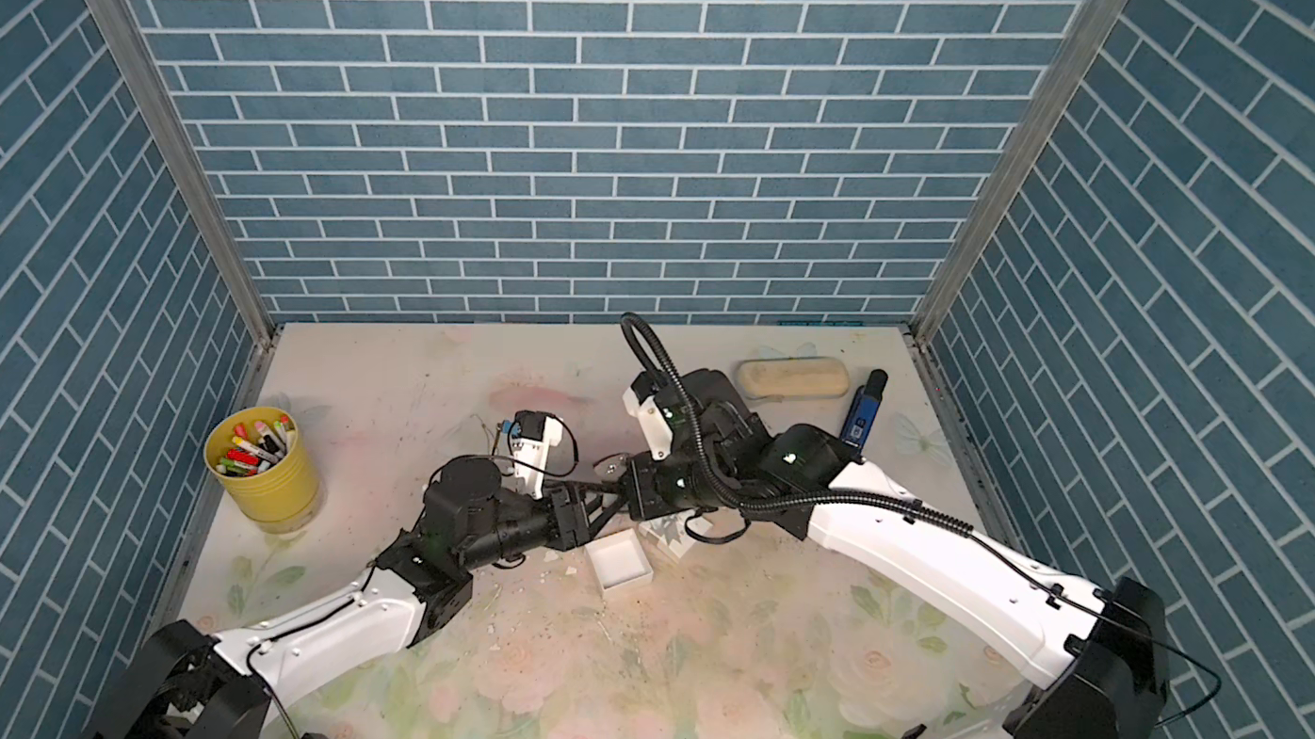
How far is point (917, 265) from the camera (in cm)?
117.6
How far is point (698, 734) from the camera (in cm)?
81.3
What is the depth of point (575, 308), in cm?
124.8
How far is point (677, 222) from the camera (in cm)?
110.2
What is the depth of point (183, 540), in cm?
102.0
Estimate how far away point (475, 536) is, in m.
0.659
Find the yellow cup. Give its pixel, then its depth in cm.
(284, 496), 89.5 cm
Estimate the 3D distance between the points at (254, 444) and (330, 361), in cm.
28.7
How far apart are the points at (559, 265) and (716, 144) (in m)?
0.318
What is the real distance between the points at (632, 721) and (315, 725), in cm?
37.5
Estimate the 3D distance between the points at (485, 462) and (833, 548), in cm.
31.4
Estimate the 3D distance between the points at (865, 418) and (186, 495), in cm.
103.0
